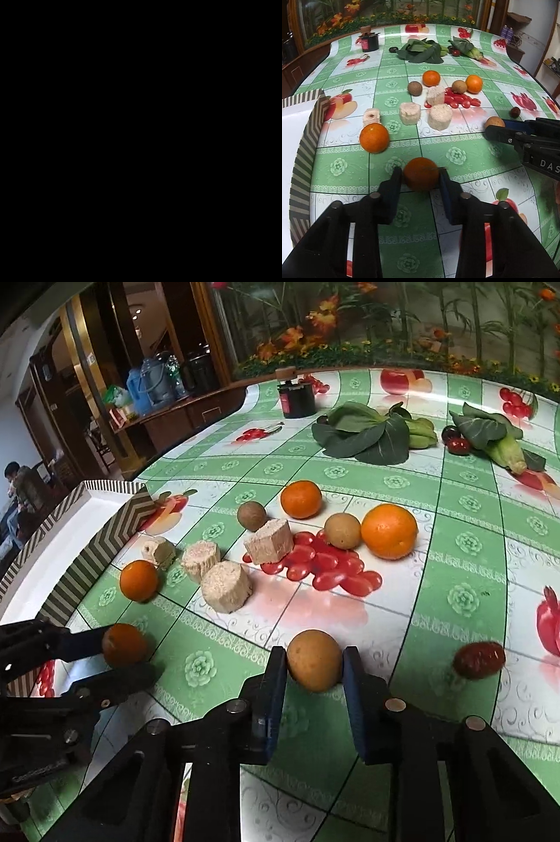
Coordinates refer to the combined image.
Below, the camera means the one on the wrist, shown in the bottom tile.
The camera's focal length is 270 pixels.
direct distance the dark red date at <478, 660>–the round tan fruit at <314, 660>: 8 cm
